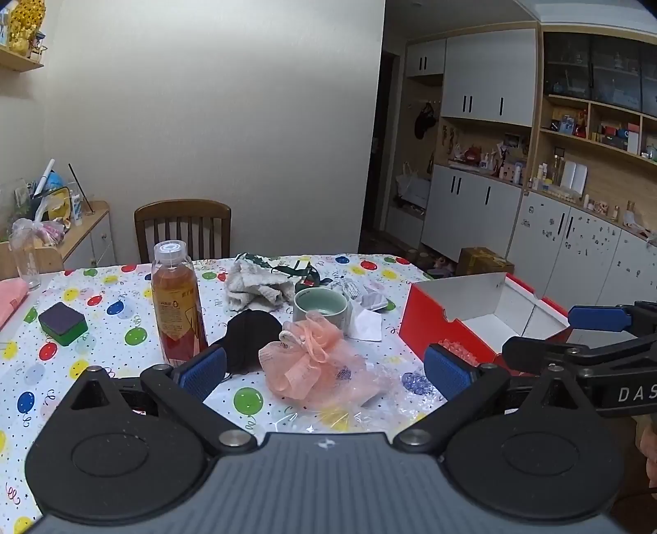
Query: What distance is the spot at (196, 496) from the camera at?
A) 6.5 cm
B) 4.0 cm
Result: B
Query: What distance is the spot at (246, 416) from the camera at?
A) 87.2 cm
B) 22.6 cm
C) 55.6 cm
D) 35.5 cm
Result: D
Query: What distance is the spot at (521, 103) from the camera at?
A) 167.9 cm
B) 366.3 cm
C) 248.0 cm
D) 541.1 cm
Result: A
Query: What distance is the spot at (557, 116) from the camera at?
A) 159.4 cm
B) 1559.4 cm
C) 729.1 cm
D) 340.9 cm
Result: A
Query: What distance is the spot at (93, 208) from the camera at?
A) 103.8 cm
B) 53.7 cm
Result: A
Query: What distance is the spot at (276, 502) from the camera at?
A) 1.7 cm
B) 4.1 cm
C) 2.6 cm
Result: B
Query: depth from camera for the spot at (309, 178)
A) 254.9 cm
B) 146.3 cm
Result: B
